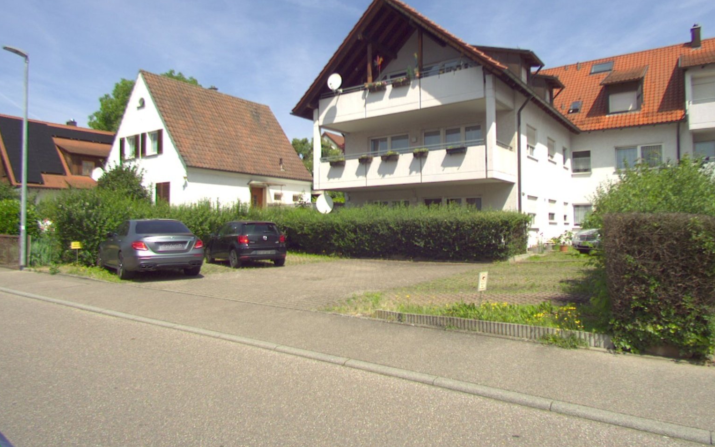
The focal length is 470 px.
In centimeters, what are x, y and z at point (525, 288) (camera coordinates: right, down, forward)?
(325, 123, 907)

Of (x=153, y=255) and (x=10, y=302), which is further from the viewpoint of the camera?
(x=153, y=255)

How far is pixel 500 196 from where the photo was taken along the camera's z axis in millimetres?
17762

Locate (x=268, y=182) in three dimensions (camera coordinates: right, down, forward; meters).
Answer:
(-5.11, -2.34, 26.90)

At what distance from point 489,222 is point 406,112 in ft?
18.4

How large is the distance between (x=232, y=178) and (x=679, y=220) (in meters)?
22.8

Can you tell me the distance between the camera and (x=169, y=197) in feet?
76.5

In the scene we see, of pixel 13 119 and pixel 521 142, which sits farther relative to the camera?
pixel 13 119

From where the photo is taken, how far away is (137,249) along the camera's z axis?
35.3 feet

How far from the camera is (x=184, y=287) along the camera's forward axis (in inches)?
401

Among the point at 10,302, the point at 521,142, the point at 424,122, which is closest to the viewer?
the point at 10,302

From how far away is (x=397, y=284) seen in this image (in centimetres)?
1052

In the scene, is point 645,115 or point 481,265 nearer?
point 481,265

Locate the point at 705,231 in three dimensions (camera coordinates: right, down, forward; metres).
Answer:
(3.22, 0.07, 4.28)

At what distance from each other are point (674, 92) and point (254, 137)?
23.3 meters

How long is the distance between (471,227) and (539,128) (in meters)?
7.72

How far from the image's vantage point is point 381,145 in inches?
844

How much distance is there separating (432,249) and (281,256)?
5193mm

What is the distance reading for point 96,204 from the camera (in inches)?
562

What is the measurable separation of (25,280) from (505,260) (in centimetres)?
1327

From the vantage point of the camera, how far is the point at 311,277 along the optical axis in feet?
40.6

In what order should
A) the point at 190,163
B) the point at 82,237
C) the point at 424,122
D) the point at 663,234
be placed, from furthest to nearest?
the point at 190,163
the point at 424,122
the point at 82,237
the point at 663,234

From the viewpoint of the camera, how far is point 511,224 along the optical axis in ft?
46.9
